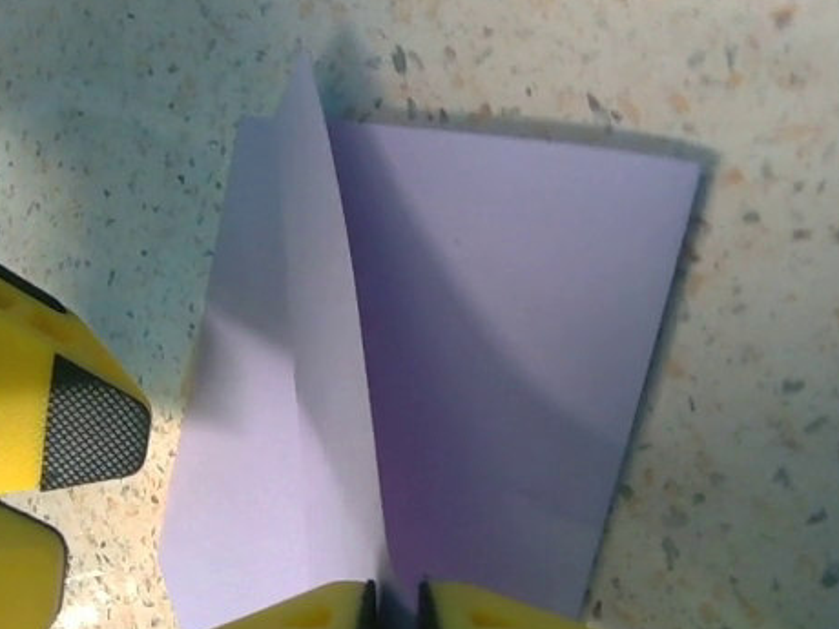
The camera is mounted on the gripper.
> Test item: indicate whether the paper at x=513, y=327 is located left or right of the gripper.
right
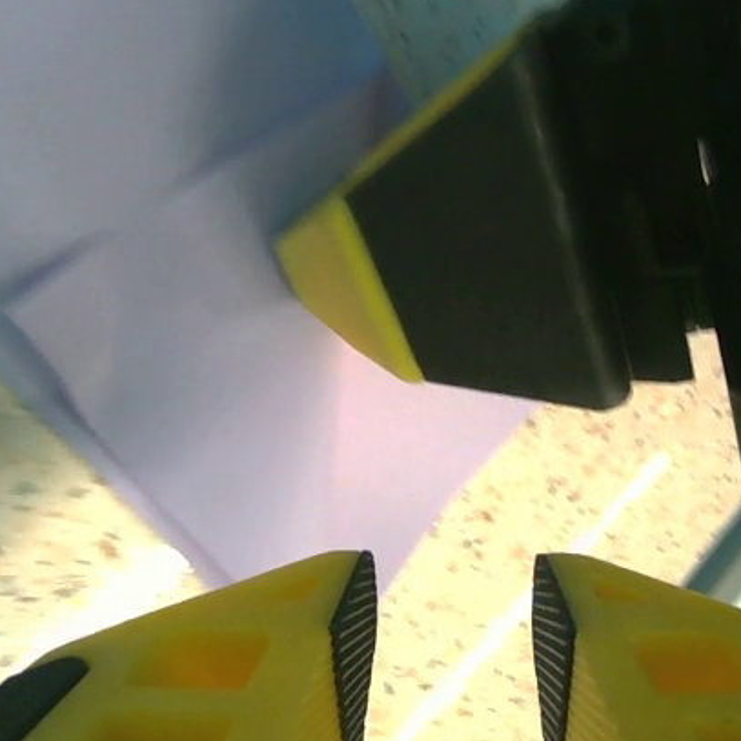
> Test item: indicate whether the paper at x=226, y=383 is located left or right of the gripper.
left
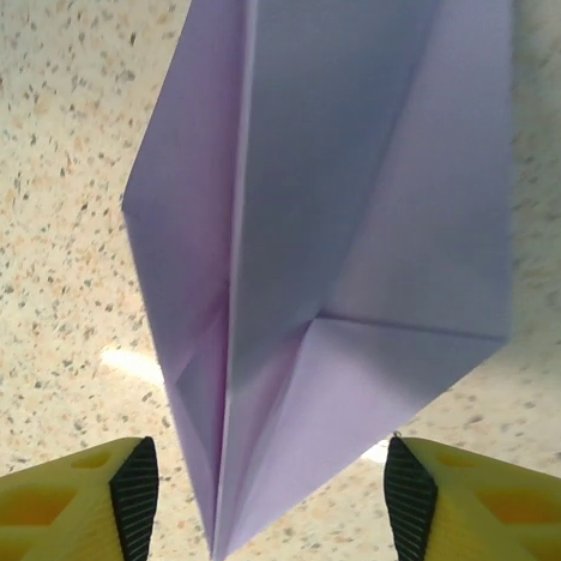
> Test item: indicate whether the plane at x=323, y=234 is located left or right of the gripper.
right
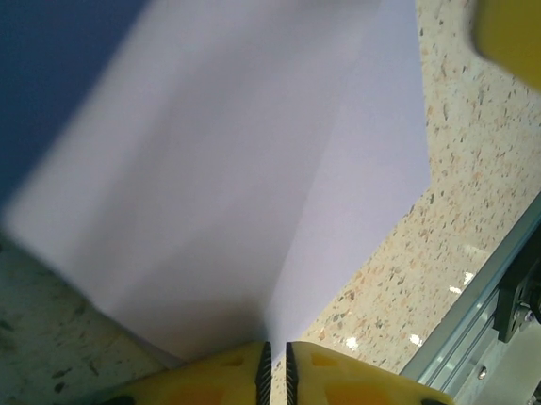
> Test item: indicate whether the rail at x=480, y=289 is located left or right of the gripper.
right
